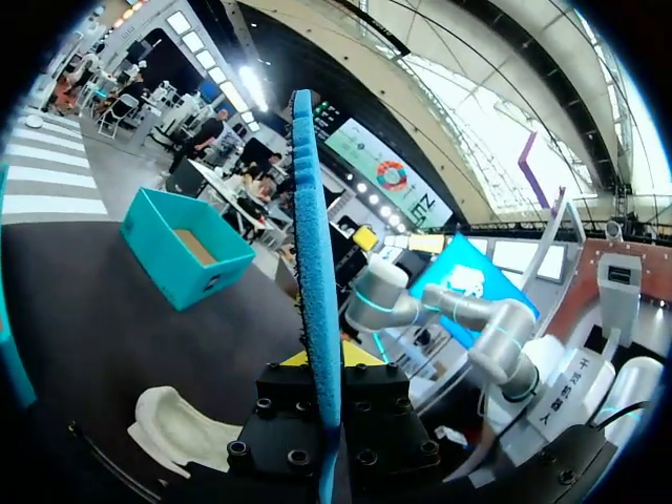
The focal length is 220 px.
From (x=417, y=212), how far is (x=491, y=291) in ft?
15.980

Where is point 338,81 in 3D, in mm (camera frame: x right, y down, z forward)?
(128, -4848, 4714)

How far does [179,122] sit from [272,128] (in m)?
2.922

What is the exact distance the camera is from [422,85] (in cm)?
382.2

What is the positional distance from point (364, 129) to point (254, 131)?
11.108ft

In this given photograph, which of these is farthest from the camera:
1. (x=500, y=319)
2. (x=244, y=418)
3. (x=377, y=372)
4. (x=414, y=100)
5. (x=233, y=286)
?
(x=414, y=100)

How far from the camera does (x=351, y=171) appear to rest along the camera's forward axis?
6127 millimetres

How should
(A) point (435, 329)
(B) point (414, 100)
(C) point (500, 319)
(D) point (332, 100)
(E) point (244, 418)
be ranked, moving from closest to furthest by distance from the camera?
(E) point (244, 418) → (C) point (500, 319) → (A) point (435, 329) → (B) point (414, 100) → (D) point (332, 100)

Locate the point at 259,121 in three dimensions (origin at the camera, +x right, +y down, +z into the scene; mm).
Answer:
(-2415, -4435, 5977)

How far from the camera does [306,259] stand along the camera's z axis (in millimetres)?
61

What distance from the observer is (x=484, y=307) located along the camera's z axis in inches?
18.93

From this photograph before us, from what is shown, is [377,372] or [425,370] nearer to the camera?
[377,372]

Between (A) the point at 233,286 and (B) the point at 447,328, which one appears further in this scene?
(B) the point at 447,328

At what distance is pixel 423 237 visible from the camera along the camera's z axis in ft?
18.969

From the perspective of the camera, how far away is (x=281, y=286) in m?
1.303

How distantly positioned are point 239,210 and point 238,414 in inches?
76.08

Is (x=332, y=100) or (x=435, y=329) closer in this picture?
(x=435, y=329)

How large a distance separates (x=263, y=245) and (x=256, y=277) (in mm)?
1753

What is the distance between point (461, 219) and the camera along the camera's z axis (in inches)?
224.14

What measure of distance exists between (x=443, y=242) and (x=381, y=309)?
5.775m

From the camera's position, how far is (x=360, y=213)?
20.411 ft

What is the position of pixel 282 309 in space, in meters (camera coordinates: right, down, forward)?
(-0.214, 0.218, 0.899)

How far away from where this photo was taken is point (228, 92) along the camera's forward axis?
4.787m
